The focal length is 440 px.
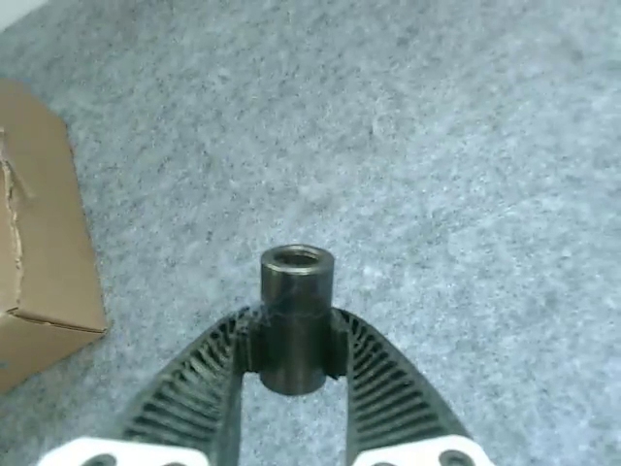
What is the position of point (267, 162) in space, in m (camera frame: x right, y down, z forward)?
(-0.027, -0.035, 0.215)

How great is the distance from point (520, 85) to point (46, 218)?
0.732 feet

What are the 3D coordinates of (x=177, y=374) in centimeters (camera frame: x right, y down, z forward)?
(-3.0, 3.0, 9.2)

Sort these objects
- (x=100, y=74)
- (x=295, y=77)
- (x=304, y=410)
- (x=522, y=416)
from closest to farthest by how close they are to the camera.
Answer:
(x=522, y=416) < (x=304, y=410) < (x=295, y=77) < (x=100, y=74)

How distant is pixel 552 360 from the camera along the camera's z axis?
149mm

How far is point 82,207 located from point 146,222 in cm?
4.6

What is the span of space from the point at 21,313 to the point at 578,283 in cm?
20.7

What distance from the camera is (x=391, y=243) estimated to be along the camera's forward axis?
7.13 inches

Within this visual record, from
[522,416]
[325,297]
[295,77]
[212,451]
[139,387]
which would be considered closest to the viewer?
[212,451]

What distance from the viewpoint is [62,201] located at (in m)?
0.228

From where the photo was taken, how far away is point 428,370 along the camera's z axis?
0.160 m

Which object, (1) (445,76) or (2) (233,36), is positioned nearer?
(1) (445,76)

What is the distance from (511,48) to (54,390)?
264 millimetres

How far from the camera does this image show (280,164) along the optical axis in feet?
0.695

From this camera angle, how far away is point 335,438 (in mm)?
163

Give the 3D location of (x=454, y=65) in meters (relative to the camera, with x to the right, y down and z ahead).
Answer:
(0.061, -0.077, 0.201)

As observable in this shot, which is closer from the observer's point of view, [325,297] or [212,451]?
[212,451]

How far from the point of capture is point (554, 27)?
19.1cm

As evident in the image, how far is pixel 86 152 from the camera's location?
259 mm

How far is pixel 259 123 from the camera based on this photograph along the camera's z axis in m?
0.225

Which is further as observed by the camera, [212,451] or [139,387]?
[139,387]

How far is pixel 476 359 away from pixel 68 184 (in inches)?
8.82

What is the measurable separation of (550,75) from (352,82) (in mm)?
87
